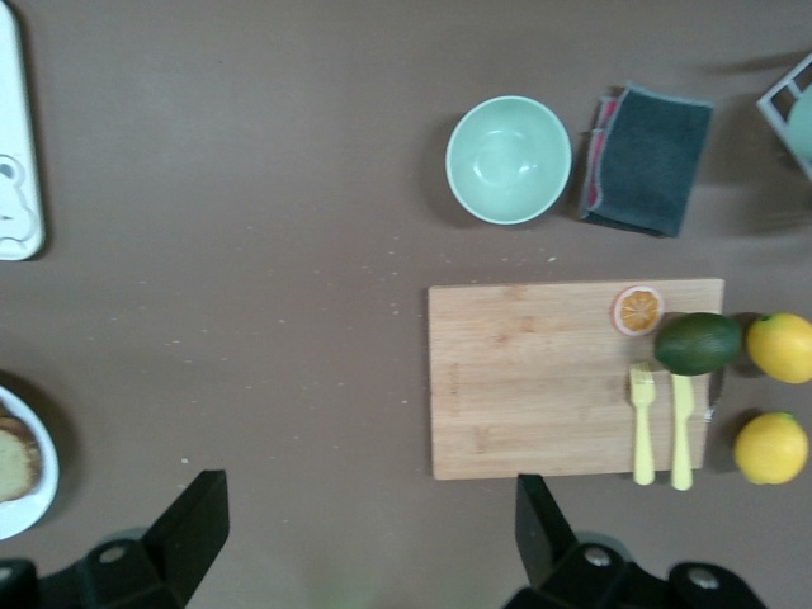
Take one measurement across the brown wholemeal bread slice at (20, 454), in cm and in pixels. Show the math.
True size ≈ 9.0 cm
Edges: (20, 420), (20, 496)
Size in the image = 496 - 420 = 76 px
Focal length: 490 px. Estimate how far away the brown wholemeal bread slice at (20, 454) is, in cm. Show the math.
Distance = focal length · true size / size in the image = 490 · 9.0 / 76 = 58.0 cm
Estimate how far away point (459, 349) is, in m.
0.560
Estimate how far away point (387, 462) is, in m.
0.608
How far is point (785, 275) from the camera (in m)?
0.556
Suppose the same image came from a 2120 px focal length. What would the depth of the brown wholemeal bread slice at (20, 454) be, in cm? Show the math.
Distance = focal length · true size / size in the image = 2120 · 9.0 / 76 = 251.1 cm
